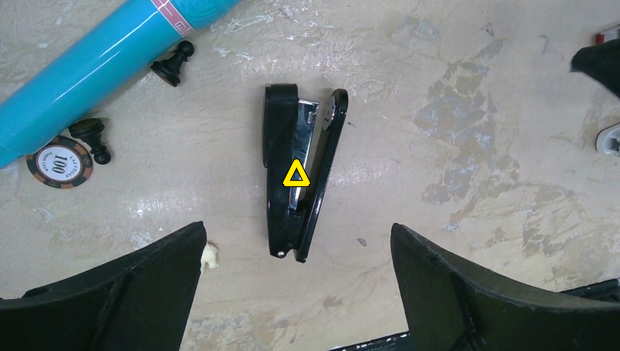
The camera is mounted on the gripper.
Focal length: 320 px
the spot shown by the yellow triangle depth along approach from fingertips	10 centimeters
